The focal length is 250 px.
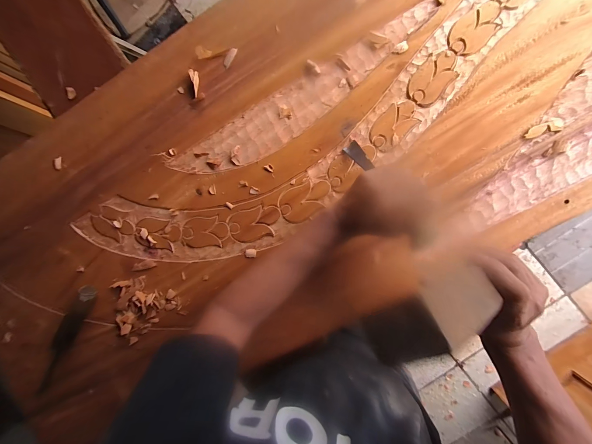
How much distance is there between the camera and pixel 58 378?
492 millimetres

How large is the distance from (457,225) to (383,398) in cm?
27.8

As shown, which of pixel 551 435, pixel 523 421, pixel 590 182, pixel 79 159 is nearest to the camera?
pixel 551 435

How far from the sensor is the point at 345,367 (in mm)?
390

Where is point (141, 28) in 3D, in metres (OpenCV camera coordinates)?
(-0.849, -1.060, 1.377)

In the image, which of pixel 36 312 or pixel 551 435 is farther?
pixel 36 312

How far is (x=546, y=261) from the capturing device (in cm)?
119.1

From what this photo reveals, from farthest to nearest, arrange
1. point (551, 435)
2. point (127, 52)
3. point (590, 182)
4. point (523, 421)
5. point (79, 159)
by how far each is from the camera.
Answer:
point (127, 52)
point (79, 159)
point (590, 182)
point (523, 421)
point (551, 435)

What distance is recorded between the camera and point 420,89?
1.310 ft

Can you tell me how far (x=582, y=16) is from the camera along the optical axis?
1.199 ft

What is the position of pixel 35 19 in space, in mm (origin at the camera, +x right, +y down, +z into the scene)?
(-509, -396, 491)

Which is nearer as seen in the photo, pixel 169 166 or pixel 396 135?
pixel 396 135

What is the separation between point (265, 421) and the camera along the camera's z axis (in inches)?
10.17

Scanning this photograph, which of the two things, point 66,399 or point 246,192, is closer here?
point 246,192

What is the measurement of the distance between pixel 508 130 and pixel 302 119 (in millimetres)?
320

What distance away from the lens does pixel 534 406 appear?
0.997 feet

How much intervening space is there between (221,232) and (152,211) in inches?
5.51

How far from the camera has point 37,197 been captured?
18.63 inches

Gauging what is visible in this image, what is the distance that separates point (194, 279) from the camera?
1.517 ft

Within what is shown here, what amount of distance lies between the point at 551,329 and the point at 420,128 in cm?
146.6

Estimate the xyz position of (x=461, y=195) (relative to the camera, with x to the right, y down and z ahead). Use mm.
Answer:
(262, -42, 397)

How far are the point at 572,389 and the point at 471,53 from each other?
147.6 centimetres

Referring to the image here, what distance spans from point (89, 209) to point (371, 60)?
0.58 metres
